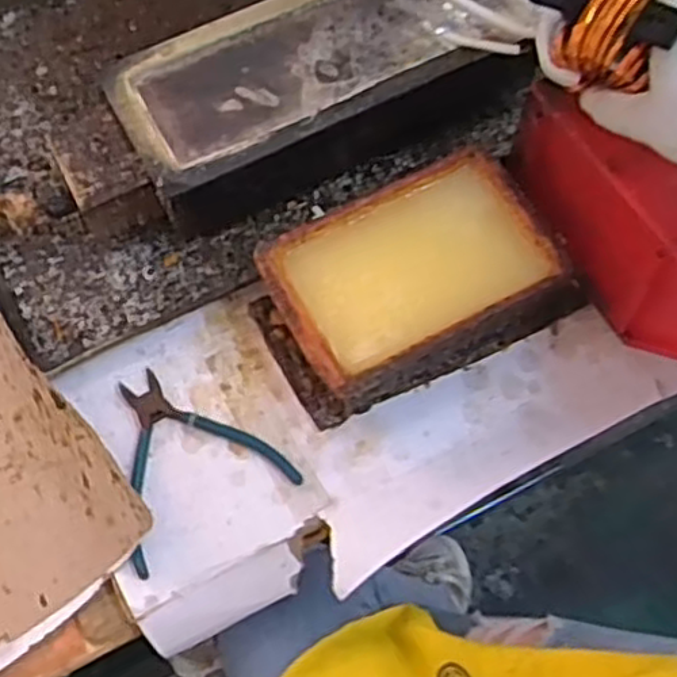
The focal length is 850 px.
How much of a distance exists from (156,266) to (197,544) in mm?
231

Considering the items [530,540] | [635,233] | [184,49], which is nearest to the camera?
[635,233]

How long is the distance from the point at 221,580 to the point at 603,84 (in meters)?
0.421

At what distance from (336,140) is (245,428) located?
0.249 m

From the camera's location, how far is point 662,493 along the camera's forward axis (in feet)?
4.968

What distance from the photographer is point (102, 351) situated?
654 mm

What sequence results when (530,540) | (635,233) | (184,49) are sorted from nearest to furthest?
(635,233), (184,49), (530,540)

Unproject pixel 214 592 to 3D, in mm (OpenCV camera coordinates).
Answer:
(-85, 173, 587)

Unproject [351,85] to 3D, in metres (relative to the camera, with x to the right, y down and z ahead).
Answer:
(0.010, -0.199, 0.663)

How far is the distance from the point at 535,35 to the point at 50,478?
0.473 metres

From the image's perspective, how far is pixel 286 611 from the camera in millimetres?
654

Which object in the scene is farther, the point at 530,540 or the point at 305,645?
the point at 530,540

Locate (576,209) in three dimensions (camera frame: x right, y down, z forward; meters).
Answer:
(0.179, -0.098, 0.640)

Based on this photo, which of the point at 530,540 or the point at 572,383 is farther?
the point at 530,540

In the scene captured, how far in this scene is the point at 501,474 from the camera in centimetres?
61.0

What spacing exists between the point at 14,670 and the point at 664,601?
114.0 centimetres

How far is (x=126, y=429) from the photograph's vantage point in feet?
2.104

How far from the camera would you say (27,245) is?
703 millimetres

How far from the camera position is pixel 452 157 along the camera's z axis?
2.172 feet

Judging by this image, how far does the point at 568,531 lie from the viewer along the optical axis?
4.754ft

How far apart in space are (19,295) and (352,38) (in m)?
0.340

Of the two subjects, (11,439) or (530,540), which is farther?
(530,540)

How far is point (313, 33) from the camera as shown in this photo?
686mm
